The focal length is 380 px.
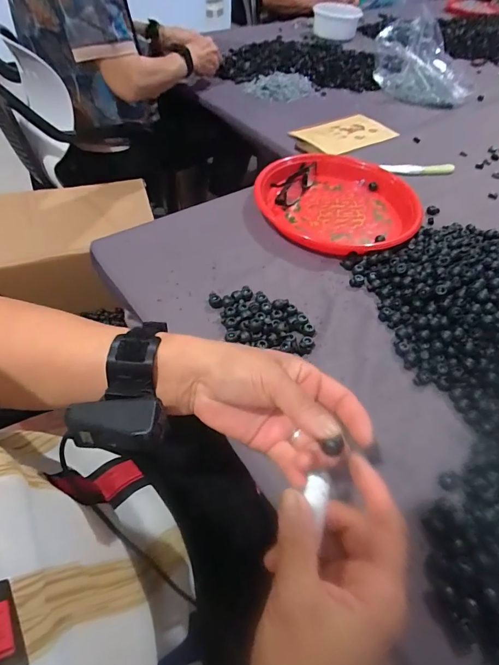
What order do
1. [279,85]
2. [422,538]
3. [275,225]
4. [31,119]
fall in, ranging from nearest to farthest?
[422,538], [275,225], [31,119], [279,85]

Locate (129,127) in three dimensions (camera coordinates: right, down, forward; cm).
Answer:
(-27.5, -46.9, 87.2)

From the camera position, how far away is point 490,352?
417mm

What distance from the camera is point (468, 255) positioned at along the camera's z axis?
50.5 cm

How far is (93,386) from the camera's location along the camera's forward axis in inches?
11.82

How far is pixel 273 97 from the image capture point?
3.335 ft

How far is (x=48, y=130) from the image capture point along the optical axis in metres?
0.813

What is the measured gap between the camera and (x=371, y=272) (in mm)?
512

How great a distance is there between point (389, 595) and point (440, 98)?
1.190 metres

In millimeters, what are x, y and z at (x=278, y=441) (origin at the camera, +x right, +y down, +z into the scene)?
(22, 83, 292)

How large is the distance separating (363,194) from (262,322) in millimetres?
361

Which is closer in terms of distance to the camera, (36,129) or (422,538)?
(422,538)

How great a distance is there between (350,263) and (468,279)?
0.145 m

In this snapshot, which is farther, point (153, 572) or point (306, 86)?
point (306, 86)

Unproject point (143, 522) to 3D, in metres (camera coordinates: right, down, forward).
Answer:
(-0.098, 0.177, 0.354)

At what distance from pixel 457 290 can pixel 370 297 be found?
0.100 metres

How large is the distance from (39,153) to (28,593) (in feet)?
3.150

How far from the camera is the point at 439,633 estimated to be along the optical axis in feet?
0.930

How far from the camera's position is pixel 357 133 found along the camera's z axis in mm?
845

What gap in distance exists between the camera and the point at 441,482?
13.75 inches

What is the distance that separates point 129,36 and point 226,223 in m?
0.492

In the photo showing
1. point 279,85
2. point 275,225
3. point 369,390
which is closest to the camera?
point 369,390
